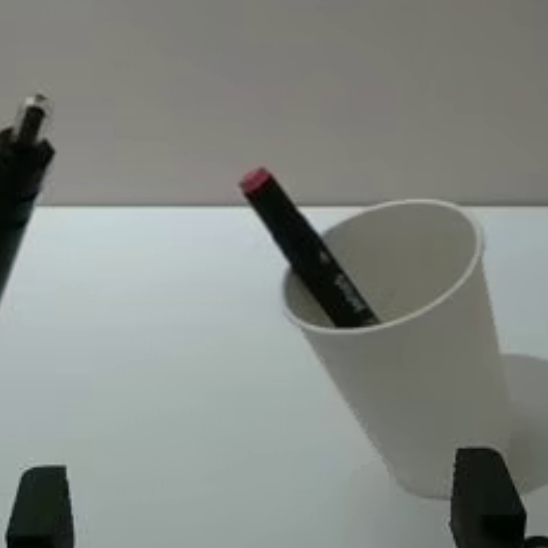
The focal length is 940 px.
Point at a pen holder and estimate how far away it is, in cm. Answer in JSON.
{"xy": [421, 383], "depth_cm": 37.6}
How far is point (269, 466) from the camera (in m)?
0.49
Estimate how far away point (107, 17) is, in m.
0.67
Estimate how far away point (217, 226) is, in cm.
70.9
